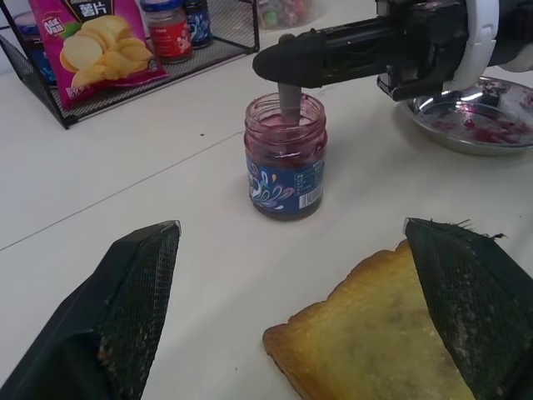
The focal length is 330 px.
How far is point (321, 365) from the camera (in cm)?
15.1
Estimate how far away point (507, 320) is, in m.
0.06
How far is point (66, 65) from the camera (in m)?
0.36
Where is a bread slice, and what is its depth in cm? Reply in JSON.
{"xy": [367, 343], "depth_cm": 15.6}
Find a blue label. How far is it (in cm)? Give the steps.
Position in the image: (284, 192)
Edges: (250, 185), (321, 188)
Span in the image = sqrt((321 - 250)^2 + (188 - 185)^2) = 71 px
Physical span: about 5.1 cm
Distance from the camera = focal length * physical span / span in the image = 330 * 5.1 / 71 = 23.7 cm
